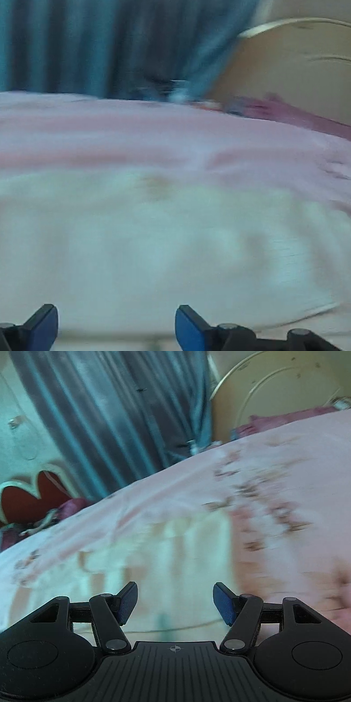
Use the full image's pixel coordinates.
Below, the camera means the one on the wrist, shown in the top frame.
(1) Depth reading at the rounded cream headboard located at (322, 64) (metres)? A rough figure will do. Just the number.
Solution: 1.7
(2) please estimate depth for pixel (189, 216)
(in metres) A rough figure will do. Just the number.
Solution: 0.3
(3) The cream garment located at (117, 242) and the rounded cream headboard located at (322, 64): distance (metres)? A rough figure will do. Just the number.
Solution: 1.8
